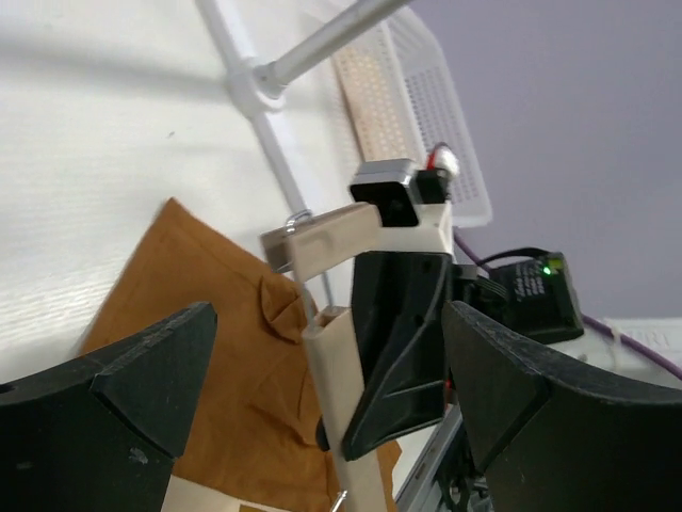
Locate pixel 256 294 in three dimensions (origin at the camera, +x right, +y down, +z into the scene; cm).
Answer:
(-7.7, 2.9, 36.6)

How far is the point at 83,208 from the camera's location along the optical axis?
0.878ft

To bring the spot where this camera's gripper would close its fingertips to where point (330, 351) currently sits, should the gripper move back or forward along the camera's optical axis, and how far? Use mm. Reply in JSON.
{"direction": "forward", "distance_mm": 37}

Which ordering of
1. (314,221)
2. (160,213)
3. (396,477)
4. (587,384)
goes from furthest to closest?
1. (396,477)
2. (160,213)
3. (314,221)
4. (587,384)

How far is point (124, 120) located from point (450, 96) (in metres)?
0.581

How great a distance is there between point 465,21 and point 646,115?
1.163 feet

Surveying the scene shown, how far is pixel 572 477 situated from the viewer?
6.8 cm

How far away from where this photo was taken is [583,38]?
0.686 metres

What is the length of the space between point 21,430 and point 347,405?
157 millimetres

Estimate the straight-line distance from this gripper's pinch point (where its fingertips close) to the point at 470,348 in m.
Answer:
0.053

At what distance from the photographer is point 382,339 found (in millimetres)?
245

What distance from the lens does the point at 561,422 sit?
69 mm

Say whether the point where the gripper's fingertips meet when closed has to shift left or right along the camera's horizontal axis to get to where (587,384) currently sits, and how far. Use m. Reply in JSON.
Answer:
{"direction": "right", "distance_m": 0.049}

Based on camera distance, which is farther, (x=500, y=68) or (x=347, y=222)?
(x=500, y=68)

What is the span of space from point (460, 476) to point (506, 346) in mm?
547

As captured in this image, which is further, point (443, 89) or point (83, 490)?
point (443, 89)

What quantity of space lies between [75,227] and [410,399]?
0.231 meters

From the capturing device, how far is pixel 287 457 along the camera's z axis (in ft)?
1.118

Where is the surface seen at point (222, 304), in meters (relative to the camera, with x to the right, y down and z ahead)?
(-0.098, 0.034, 0.334)

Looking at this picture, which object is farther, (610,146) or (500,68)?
(500,68)

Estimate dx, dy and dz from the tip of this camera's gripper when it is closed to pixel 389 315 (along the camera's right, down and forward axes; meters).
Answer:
(0.033, 0.016, 0.105)

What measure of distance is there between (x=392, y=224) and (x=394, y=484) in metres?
0.329

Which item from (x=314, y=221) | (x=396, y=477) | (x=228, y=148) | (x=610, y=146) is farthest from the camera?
(x=610, y=146)

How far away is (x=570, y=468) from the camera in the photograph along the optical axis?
0.068m

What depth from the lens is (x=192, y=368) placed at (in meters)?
0.127

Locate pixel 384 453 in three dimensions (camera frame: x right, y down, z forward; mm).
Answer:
(43, 204, 442)

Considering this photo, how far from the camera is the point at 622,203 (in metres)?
0.703
